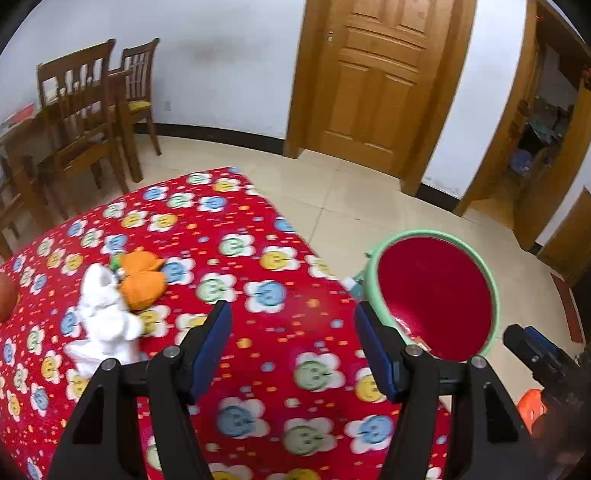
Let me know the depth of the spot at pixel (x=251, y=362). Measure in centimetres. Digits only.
17.0
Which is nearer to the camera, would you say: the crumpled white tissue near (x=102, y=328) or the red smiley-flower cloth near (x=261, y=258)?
crumpled white tissue
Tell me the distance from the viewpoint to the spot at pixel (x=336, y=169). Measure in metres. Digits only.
1.605
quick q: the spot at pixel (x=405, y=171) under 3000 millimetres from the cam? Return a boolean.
true
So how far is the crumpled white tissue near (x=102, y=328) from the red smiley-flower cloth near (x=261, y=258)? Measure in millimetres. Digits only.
173
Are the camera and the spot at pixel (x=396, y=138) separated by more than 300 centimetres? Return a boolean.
false
